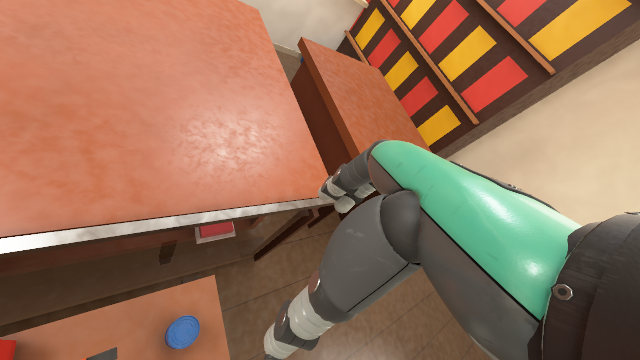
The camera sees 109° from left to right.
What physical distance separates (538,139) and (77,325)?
11.052ft

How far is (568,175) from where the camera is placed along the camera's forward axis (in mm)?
2176

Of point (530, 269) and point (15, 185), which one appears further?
point (15, 185)

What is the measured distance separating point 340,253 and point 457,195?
0.05 m

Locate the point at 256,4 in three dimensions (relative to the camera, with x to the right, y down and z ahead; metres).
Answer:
(-0.747, -2.064, 2.712)

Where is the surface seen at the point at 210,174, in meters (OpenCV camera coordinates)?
(-0.374, -0.019, 0.789)

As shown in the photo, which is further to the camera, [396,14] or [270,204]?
[396,14]

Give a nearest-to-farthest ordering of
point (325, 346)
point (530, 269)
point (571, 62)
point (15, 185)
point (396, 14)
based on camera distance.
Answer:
point (530, 269) < point (15, 185) < point (325, 346) < point (571, 62) < point (396, 14)

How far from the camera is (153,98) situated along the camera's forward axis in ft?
2.68

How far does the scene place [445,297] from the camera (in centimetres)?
7.3

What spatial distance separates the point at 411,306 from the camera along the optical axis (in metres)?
2.22

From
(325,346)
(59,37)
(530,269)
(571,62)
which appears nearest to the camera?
(530,269)

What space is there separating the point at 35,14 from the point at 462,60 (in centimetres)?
290.9

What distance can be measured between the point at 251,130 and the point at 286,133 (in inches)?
6.88

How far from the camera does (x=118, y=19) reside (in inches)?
35.79

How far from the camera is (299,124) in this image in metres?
1.19

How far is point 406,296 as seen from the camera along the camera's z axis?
2.25 meters

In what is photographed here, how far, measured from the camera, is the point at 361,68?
212.7 cm

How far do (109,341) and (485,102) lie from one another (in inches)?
112.95

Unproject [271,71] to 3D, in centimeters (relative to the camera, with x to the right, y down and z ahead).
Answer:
(-27.3, -61.1, 129.9)

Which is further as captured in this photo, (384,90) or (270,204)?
(384,90)

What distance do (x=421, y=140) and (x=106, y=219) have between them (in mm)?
2083

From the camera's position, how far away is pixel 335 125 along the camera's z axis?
163.1 centimetres
